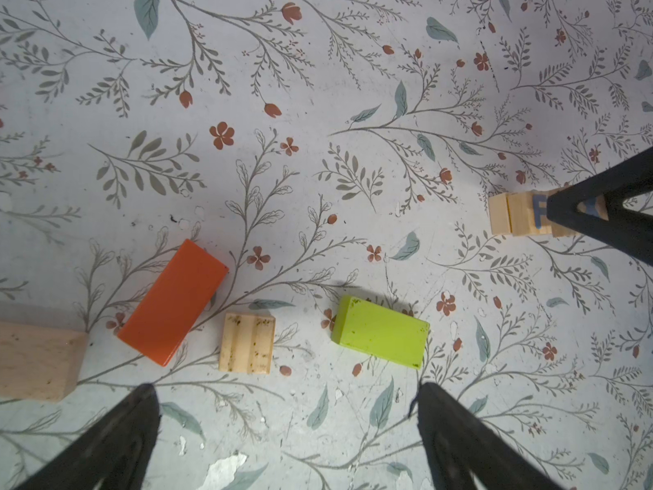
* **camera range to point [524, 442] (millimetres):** 234
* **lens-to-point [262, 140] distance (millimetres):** 184
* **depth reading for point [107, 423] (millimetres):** 70
